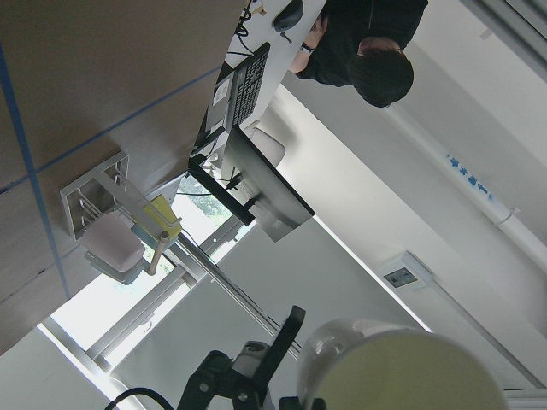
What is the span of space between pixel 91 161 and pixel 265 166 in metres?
0.476

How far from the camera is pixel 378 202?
2488mm

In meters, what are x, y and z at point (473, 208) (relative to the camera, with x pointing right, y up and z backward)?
(1.234, -0.010, -2.450)

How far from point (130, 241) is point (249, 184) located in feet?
1.888

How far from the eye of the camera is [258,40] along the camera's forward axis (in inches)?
43.61

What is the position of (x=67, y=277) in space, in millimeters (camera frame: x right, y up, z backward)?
(-531, -180, -1019)

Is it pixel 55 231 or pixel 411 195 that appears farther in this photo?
pixel 411 195

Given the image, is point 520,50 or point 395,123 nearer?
point 520,50

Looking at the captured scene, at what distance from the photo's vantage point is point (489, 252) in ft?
7.823

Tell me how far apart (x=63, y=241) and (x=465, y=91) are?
2414 millimetres

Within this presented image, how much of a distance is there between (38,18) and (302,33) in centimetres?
113.5

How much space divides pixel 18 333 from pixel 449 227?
2.177 metres

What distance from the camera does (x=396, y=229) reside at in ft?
8.326

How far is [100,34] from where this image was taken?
44.6 cm

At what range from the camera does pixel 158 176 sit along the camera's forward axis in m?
0.984

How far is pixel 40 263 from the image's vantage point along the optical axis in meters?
0.813

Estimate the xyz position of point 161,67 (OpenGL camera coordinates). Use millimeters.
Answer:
(-171, 212, -603)

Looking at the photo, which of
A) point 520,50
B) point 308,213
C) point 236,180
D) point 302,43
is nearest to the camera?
point 520,50

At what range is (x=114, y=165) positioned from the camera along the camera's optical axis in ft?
2.357

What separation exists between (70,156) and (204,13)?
29.1cm

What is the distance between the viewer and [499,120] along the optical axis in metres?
2.423

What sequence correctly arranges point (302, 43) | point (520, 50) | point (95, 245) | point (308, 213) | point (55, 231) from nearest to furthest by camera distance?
point (520, 50)
point (95, 245)
point (55, 231)
point (308, 213)
point (302, 43)

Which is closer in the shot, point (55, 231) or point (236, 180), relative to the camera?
point (55, 231)
